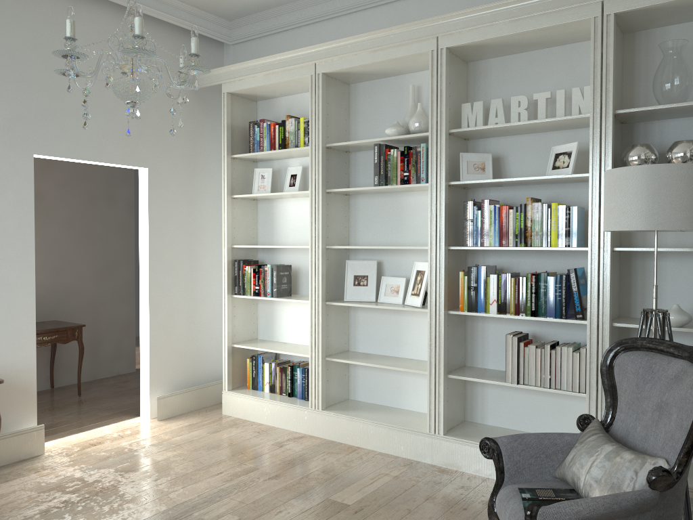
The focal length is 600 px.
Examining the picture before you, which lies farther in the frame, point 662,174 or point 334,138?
point 334,138

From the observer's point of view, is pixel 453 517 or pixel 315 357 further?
pixel 315 357

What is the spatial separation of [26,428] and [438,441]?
2680 millimetres

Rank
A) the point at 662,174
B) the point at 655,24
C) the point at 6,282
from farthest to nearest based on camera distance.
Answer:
the point at 6,282 > the point at 655,24 > the point at 662,174

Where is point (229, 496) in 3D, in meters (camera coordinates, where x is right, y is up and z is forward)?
(-0.65, -1.32, 3.34)

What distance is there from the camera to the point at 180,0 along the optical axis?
15.7 ft

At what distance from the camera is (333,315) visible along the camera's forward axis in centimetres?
449

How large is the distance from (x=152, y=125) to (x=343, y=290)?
2012 mm

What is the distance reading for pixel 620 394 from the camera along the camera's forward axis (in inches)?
98.9

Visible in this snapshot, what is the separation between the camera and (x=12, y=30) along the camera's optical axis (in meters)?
3.89

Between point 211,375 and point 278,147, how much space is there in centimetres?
210

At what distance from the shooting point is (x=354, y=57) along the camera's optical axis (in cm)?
412

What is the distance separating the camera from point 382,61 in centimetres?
401

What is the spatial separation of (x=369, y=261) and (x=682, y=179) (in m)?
2.35

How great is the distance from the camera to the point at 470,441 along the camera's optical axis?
3686 millimetres

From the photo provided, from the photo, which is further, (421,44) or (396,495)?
(421,44)

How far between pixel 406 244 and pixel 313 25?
6.40 ft

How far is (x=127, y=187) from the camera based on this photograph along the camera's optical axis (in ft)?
21.2

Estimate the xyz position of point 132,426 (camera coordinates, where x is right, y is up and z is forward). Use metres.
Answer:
(-1.64, -1.28, 4.62)

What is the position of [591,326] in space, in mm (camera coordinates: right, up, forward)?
(1337, -363, 3270)

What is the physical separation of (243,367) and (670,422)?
360 cm

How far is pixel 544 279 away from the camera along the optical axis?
3.50 meters

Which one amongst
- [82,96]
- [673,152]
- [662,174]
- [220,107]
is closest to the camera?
[662,174]
